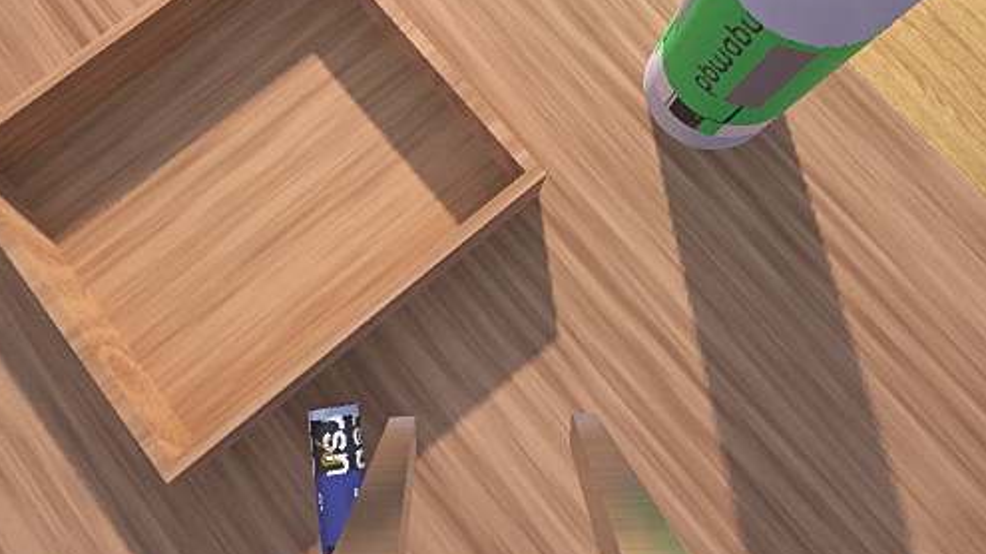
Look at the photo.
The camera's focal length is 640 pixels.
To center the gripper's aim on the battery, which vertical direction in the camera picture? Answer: down
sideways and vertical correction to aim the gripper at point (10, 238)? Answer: left 16.8 centimeters / up 0.8 centimeters
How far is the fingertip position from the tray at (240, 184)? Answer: ~17.7 centimeters
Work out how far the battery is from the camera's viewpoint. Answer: ~22.5 centimeters
